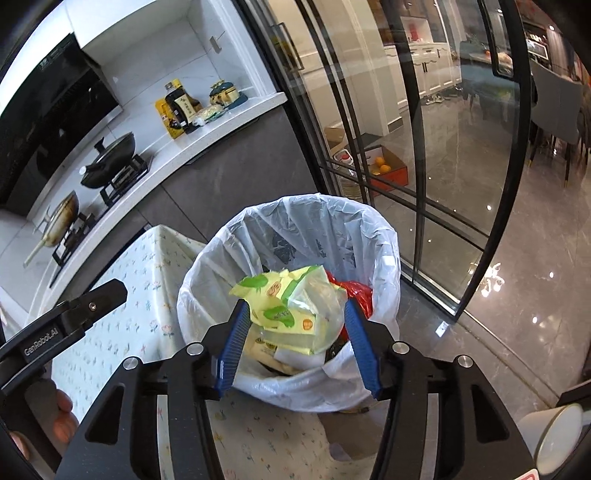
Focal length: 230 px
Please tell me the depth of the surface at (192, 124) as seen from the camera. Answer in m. 0.822 m
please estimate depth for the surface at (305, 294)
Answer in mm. 215 mm
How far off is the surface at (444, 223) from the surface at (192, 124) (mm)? 1029 mm
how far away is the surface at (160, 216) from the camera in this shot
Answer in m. 0.696 m
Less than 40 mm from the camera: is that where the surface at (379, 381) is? no
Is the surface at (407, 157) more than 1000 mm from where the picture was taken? no
